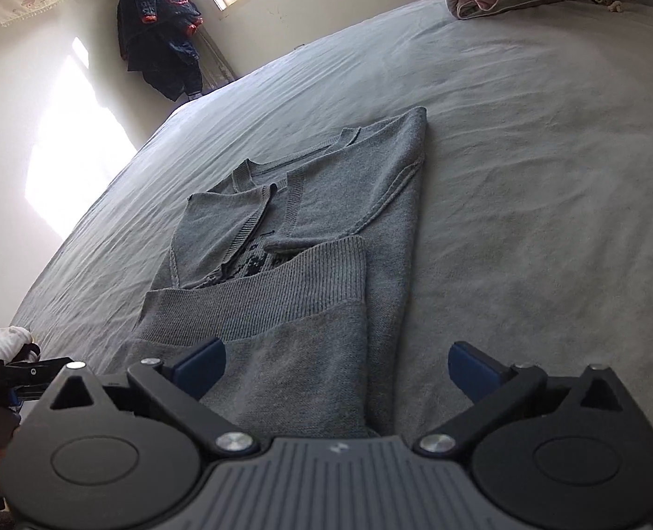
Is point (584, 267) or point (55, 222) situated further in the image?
point (55, 222)

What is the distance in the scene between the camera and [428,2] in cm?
92.0

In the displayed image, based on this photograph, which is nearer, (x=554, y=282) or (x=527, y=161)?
(x=554, y=282)

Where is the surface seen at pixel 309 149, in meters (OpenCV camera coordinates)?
(-0.023, -0.150, 0.434)

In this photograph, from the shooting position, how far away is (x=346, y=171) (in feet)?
1.101

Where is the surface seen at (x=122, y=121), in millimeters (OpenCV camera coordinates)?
(-1365, -940, 1869)

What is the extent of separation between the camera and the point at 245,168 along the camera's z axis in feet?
1.533

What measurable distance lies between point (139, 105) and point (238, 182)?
217.1 cm

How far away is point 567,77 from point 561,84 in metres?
0.022

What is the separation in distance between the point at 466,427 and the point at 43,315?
952 millimetres

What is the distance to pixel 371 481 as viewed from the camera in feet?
0.158

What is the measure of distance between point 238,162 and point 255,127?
0.477 feet

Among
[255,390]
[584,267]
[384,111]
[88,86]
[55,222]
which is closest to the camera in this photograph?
[584,267]

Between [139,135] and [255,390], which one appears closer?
[255,390]

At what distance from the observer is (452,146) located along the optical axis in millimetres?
289

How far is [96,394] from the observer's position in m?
0.065

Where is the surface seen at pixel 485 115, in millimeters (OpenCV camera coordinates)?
(158, -150, 298)

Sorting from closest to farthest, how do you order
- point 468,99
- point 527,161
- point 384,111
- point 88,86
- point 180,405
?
1. point 180,405
2. point 527,161
3. point 468,99
4. point 384,111
5. point 88,86

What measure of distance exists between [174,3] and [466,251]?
259.4 centimetres

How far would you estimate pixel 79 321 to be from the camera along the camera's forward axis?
463 millimetres

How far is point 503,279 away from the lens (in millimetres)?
182

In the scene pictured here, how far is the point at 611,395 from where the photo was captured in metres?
0.059

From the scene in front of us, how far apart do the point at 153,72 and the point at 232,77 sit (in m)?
0.636
